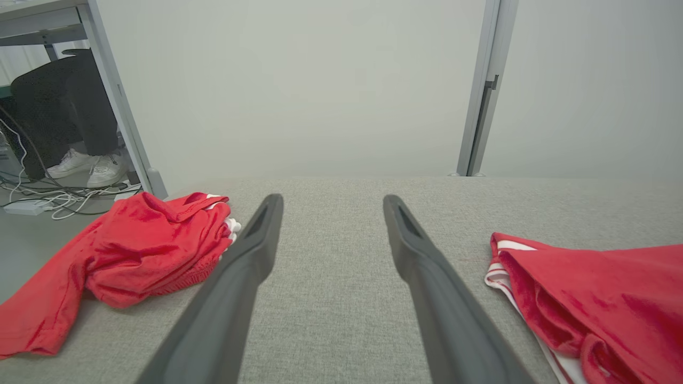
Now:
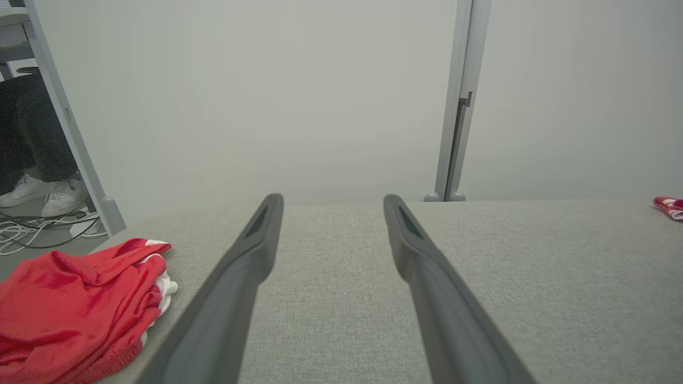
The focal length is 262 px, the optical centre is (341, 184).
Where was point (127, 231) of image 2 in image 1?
[184, 190]
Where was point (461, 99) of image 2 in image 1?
[487, 82]
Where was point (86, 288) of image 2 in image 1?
[170, 223]
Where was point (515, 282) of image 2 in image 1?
[527, 235]
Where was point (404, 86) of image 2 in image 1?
[432, 68]
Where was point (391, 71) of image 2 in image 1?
[420, 53]
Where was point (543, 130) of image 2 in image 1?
[568, 115]
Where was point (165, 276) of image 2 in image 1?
[231, 217]
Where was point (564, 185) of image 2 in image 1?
[585, 170]
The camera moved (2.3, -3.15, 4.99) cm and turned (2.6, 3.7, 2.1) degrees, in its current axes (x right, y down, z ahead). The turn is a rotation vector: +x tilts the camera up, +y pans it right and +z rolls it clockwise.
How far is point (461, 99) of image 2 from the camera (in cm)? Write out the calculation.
Match in image 1: (487, 82)
Lens distortion: small
With the camera's turn undone = (487, 82) rotated by (-2.6, -3.7, -2.1) degrees = (460, 94)
Shift in y = 94 - 99 = -5 px, too small to triangulate
Depth ≈ 62.7 cm
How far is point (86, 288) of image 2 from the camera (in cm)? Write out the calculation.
Match in image 1: (170, 223)
Lens distortion: too large to triangulate
Depth ≈ 23.4 cm
